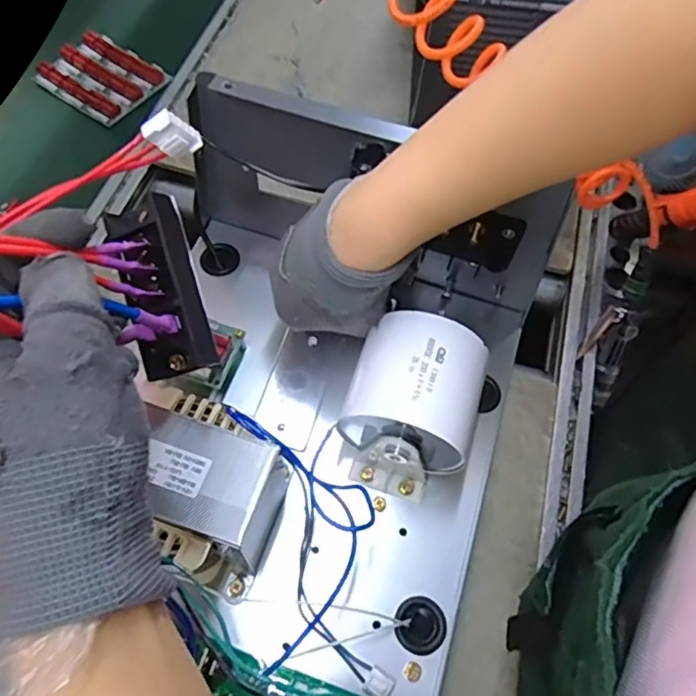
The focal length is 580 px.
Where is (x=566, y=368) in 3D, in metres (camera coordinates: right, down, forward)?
(0.266, 0.025, 0.704)

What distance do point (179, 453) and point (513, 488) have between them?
451mm

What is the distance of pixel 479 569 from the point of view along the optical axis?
0.588 metres

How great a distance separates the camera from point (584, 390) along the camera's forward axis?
0.694 m

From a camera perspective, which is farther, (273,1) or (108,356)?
(273,1)

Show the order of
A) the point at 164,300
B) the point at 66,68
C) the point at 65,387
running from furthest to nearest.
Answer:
the point at 66,68, the point at 164,300, the point at 65,387

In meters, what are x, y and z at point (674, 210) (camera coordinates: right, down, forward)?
(0.403, -0.171, 0.714)

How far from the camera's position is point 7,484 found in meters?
0.164

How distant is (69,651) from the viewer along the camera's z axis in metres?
0.159

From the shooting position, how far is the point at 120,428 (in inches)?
7.00

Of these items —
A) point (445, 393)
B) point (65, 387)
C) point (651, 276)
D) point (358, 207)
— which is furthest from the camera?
point (651, 276)

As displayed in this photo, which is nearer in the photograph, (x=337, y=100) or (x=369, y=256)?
(x=369, y=256)

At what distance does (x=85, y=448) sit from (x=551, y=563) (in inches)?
15.31

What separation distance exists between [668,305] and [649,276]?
0.103 meters

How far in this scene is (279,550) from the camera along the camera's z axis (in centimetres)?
38.1

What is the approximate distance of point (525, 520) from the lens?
620mm

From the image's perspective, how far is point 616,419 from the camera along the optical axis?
4.835ft

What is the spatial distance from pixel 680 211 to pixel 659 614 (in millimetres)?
622

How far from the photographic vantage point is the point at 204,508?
280mm

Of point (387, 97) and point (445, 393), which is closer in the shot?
point (445, 393)

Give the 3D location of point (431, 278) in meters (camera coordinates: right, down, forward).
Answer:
(0.065, -0.054, 0.449)

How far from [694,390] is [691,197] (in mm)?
952

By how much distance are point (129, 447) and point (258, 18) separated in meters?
0.957
